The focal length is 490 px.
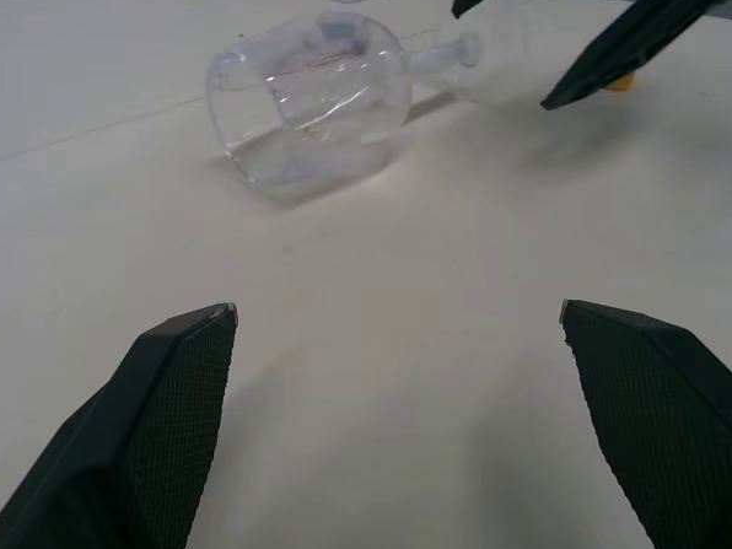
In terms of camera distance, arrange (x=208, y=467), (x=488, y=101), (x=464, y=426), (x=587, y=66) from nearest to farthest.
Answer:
1. (x=208, y=467)
2. (x=464, y=426)
3. (x=587, y=66)
4. (x=488, y=101)

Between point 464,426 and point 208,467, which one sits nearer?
point 208,467

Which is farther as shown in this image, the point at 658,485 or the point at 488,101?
the point at 488,101

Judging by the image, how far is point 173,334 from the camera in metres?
0.076

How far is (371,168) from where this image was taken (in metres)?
0.246

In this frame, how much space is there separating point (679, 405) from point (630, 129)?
0.904 feet

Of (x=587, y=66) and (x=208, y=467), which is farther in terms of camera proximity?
(x=587, y=66)

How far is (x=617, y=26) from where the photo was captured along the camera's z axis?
0.197m

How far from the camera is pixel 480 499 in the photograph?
118mm

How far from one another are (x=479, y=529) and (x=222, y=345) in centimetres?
7.2

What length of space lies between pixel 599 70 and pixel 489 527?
0.183m

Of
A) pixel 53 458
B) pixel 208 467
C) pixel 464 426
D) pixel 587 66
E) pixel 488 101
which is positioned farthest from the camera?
pixel 488 101

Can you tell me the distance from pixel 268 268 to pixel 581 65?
15.6 centimetres

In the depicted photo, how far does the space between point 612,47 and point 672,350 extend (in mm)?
172

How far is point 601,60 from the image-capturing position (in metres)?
0.201

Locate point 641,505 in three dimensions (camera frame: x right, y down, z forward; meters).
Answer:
(0.042, 0.036, 0.076)

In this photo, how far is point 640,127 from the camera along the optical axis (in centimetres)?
29.7

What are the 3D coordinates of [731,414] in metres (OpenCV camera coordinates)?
(0.045, 0.017, 0.061)

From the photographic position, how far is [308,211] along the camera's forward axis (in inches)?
8.61

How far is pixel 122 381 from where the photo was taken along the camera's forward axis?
2.61 inches

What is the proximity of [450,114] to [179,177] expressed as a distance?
16.1 cm

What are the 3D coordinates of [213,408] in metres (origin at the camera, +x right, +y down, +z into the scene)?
(-0.027, 0.024, 0.087)

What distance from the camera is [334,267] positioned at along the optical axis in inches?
7.52
